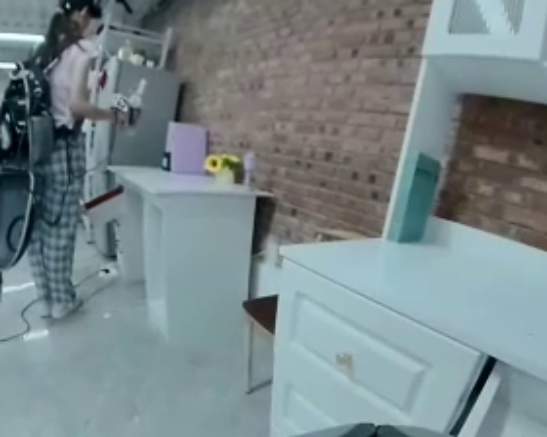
Find the depth of the surface at column 139, row 77. I need it in feet.
About 7.4 ft.
Which of the two, the surface at column 196, row 389 or the surface at column 135, row 338, is further from the camera?
The surface at column 135, row 338 is the more distant one.
How far is the surface at column 274, row 174 from the surface at column 139, row 77, in feet?
Approximately 4.8 ft.
